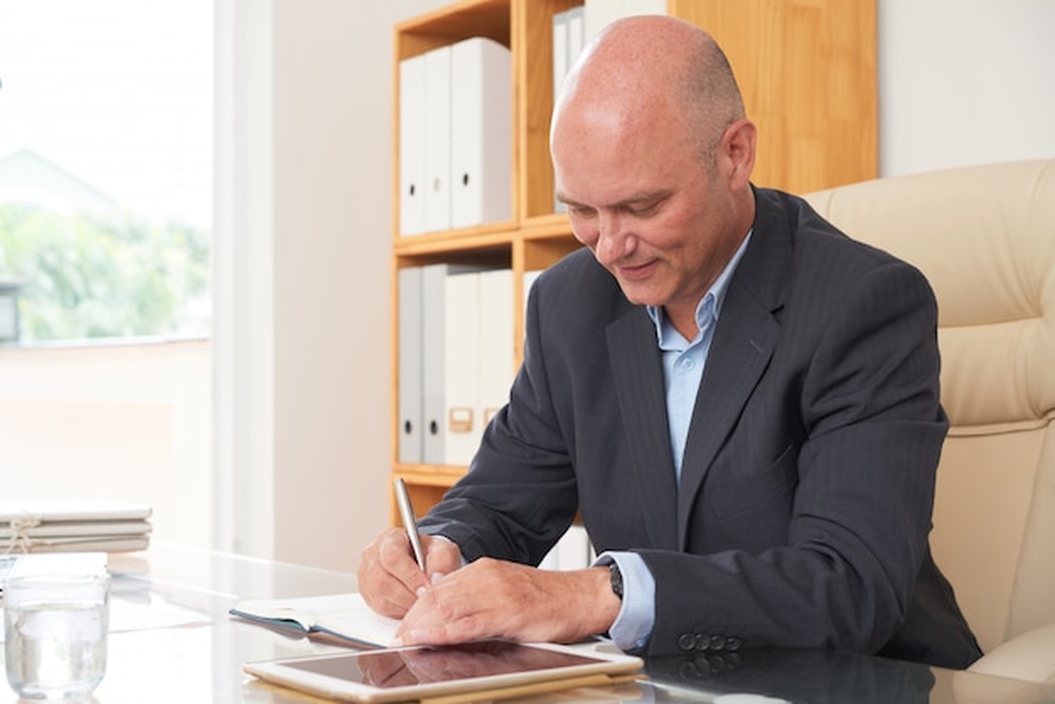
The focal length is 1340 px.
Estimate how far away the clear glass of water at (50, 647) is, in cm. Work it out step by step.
Edges: (58, 574), (58, 703)
Real size ≈ 8.9 cm
Apparent size = 703 − 574 = 129 px
Distance from the camera = focal length × real size / apparent size = 1340 × 8.9 / 129 = 92.4 cm
